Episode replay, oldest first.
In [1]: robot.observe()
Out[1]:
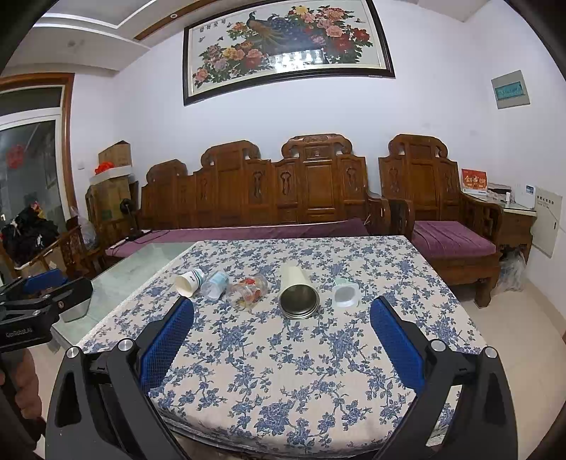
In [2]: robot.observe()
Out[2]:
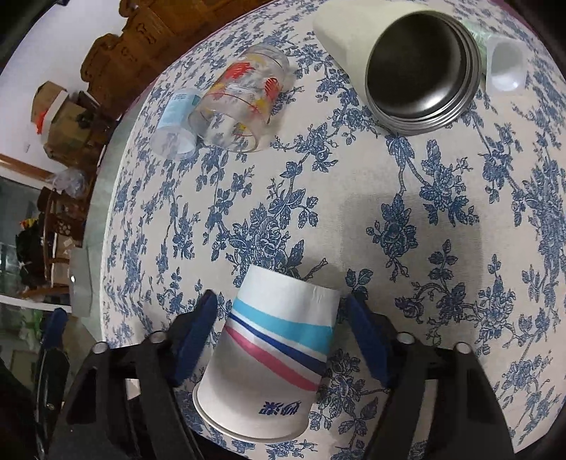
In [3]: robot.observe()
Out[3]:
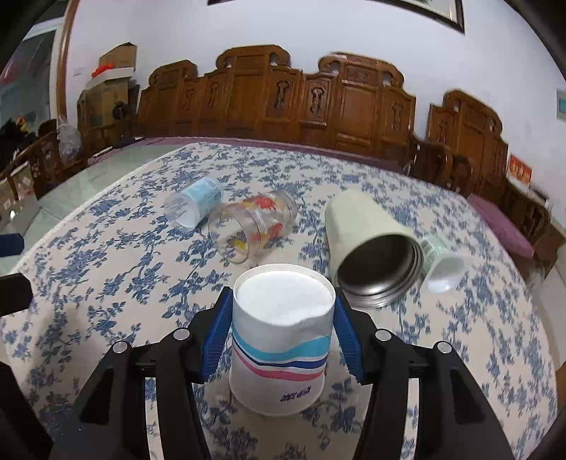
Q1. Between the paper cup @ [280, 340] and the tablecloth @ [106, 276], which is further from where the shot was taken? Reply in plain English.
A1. The tablecloth is the more distant one.

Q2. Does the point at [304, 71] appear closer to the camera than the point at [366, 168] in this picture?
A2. nope

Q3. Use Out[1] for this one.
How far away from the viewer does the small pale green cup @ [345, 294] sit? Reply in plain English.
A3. The small pale green cup @ [345, 294] sits about 18.8 inches away.

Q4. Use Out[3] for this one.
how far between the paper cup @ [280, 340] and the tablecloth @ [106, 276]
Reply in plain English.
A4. My estimate is 9.6 inches.

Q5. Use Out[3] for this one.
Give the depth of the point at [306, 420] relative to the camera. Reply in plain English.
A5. Maybe 4.7 inches.

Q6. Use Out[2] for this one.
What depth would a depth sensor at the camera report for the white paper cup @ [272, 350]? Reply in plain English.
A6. 3.3 inches.

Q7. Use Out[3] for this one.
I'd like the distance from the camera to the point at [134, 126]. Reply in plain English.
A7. The point at [134, 126] sits about 56.4 inches away.

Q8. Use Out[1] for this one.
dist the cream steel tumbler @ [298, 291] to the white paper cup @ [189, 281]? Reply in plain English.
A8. Estimated: 12.4 inches.

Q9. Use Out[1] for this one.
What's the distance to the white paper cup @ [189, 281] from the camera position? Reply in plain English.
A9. The depth is 22.5 inches.

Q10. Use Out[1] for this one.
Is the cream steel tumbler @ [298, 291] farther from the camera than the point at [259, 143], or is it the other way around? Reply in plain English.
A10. The point at [259, 143].

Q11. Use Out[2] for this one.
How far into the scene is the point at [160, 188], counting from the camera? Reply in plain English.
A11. Looks like 10.1 inches.

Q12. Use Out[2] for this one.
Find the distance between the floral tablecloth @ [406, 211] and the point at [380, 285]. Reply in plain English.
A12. About 1.9 inches, straight-line.

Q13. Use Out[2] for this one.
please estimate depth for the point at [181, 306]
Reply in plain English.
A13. About 7.6 inches.

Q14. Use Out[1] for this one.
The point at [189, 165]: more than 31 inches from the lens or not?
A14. yep

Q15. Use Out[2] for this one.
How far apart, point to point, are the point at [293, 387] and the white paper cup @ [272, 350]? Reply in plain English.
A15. Around 0.9 inches.

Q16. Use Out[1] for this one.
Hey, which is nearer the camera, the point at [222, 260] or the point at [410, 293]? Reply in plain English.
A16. It looks like the point at [410, 293] is nearer.

